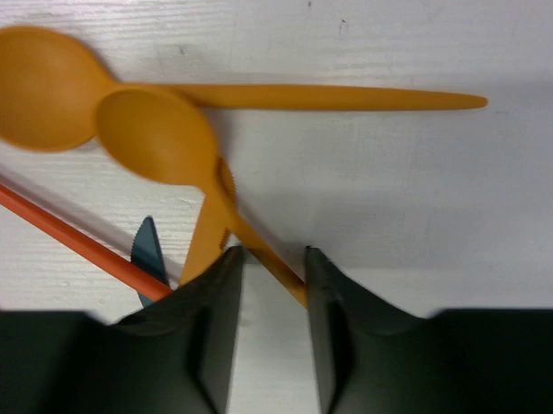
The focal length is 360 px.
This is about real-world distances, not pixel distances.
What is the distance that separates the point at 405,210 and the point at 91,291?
0.459 feet

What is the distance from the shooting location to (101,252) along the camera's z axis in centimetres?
14.0

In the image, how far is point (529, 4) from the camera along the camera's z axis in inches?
4.49

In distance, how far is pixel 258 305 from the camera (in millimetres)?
158

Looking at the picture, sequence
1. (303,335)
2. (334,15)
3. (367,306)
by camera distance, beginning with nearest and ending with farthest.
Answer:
(367,306) → (334,15) → (303,335)

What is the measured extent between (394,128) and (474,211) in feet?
0.157

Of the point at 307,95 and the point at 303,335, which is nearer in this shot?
the point at 307,95

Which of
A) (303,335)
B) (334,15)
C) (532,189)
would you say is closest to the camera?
(334,15)

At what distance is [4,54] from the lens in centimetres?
11.4

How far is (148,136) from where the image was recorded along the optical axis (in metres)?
0.123

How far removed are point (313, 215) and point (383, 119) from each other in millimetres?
45

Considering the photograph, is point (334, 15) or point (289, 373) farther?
point (289, 373)

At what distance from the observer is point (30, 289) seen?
15.7 cm

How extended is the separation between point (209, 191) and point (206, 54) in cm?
4.8

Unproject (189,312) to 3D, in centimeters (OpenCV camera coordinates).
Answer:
(-2.0, 2.4, 8.0)

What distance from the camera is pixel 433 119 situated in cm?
12.8

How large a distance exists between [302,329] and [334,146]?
8.5cm

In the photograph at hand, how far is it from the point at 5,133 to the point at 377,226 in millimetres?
140

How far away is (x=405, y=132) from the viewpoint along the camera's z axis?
0.424 ft

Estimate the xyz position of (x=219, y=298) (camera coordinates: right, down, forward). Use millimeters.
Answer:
(-17, 27, 104)

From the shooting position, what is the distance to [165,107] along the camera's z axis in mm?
118

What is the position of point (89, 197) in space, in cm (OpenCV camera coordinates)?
(-7.5, -0.4, 14.0)

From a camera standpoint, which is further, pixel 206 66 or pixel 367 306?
pixel 206 66
